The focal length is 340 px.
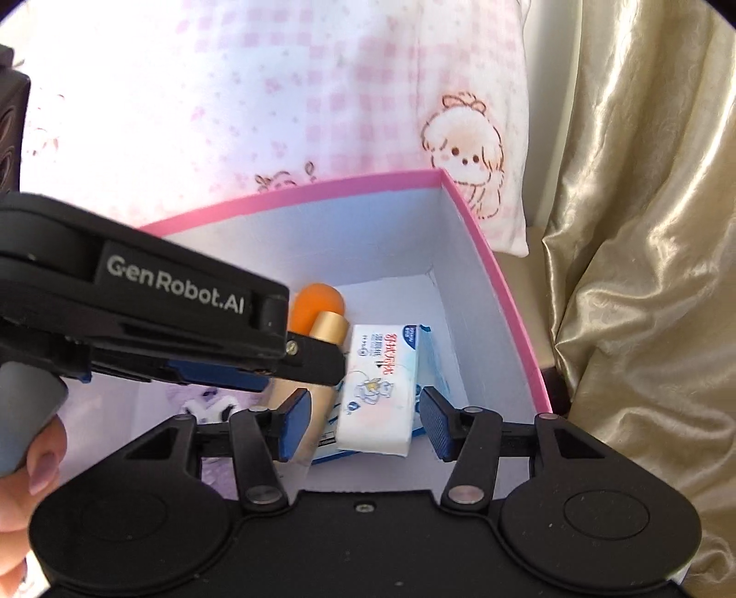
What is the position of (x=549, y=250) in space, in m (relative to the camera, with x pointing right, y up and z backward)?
(0.278, 0.102, -0.451)

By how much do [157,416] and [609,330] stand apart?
22.38 inches

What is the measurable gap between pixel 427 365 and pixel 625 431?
0.335 metres

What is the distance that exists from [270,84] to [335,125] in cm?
7.6

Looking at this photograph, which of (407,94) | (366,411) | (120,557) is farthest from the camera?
(407,94)

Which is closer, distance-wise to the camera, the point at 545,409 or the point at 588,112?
the point at 545,409

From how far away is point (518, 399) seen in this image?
0.141m

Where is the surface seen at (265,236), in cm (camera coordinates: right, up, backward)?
(-7.1, 5.9, -23.6)

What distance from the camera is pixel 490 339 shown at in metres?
0.173

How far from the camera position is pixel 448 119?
0.273 meters

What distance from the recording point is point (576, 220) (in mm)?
413

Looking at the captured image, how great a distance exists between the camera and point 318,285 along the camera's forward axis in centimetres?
25.2

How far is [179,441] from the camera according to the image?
0.233 feet

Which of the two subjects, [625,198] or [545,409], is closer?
[545,409]

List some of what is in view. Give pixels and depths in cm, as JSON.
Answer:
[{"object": "wipes pack", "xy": [382, 382], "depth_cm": 19.5}, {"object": "box", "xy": [322, 189], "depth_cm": 21.2}]

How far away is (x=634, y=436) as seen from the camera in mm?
324

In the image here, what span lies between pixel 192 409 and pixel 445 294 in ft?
0.670

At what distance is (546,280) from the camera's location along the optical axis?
47.3 centimetres
